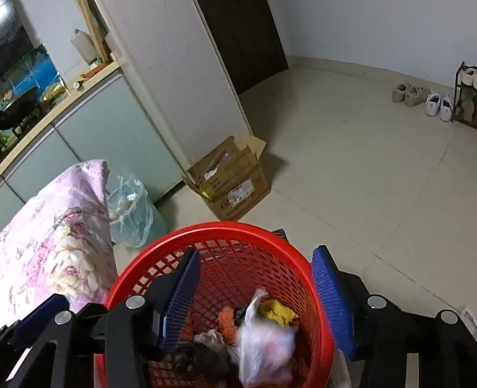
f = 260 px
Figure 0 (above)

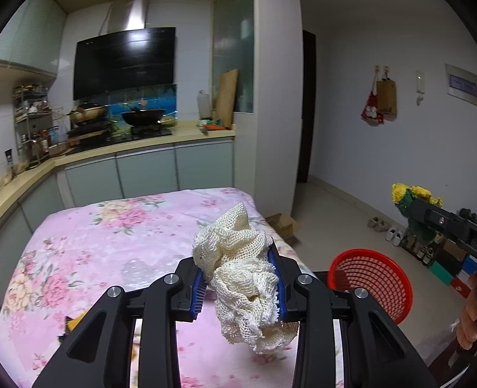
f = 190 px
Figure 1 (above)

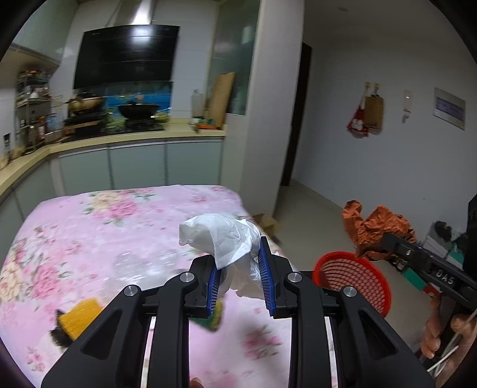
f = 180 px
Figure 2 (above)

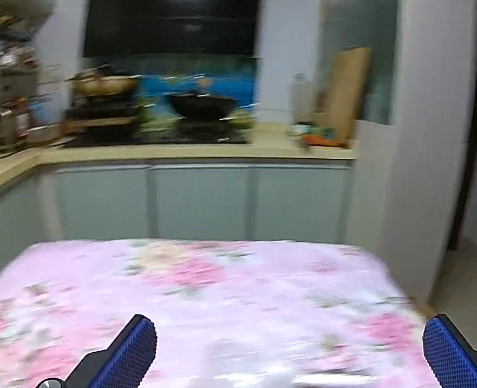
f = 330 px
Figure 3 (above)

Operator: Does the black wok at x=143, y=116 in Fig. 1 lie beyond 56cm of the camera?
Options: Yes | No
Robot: Yes
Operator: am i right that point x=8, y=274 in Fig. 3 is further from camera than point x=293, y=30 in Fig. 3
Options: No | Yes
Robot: No
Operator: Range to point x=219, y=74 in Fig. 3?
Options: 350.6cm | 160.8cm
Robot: 160.8cm
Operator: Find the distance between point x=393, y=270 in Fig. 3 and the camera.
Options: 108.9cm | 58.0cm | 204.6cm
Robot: 108.9cm
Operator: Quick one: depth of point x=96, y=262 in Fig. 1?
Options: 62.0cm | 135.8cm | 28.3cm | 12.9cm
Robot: 28.3cm
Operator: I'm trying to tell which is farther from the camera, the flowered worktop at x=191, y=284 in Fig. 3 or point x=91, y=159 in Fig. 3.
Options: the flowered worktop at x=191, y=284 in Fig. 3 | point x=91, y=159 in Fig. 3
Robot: point x=91, y=159 in Fig. 3
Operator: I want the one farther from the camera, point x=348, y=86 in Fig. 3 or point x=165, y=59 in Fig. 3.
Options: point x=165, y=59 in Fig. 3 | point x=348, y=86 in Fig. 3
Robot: point x=165, y=59 in Fig. 3
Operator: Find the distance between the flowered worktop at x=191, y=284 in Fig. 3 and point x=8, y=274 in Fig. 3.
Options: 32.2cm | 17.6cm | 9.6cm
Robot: 32.2cm
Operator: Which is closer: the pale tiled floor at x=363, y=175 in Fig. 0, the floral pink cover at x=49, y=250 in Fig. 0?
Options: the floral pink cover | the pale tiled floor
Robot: the floral pink cover
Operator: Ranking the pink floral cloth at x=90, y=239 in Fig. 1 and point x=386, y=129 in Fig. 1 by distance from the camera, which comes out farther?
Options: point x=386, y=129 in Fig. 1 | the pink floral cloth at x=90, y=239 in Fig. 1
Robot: point x=386, y=129 in Fig. 1
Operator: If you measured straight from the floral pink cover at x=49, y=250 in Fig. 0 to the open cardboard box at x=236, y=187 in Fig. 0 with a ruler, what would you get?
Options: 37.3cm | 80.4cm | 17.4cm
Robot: 80.4cm
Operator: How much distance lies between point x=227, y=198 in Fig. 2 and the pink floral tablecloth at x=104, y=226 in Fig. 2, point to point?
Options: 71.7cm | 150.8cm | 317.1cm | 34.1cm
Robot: 34.1cm
